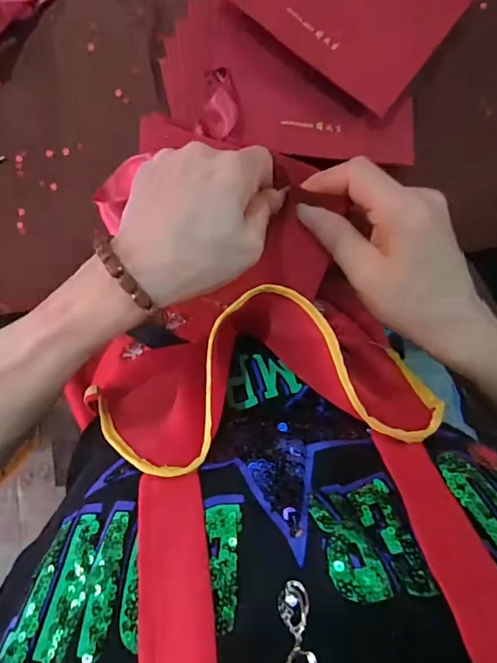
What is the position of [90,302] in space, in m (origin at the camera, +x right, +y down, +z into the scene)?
(-0.076, -0.014, 0.203)

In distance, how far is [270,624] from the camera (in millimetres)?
141

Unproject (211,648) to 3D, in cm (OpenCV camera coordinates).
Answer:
(-1.2, 9.8, 13.4)

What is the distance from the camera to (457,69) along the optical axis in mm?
352

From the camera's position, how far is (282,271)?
0.978 ft

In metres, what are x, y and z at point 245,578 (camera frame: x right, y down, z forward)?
(-0.002, 0.086, 0.152)

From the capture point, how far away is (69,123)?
1.077 feet

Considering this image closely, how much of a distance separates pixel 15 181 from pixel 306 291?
0.786ft

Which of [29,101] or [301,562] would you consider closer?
[301,562]

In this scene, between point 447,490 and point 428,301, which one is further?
point 428,301

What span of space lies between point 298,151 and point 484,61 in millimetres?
182

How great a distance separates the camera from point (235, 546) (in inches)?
6.37

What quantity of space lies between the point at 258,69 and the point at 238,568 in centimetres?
29.1

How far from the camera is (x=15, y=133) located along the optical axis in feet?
1.06

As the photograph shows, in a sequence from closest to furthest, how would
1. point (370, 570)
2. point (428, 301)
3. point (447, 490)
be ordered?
point (370, 570) → point (447, 490) → point (428, 301)

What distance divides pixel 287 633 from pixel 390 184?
198 mm

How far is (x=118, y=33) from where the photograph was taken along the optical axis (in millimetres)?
321

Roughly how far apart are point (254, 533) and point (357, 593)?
39 millimetres

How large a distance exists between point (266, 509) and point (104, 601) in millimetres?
66

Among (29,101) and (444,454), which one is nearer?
(444,454)

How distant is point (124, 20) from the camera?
1.050 ft

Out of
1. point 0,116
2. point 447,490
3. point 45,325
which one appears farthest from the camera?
point 0,116

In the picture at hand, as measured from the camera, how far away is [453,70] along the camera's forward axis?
35.2cm
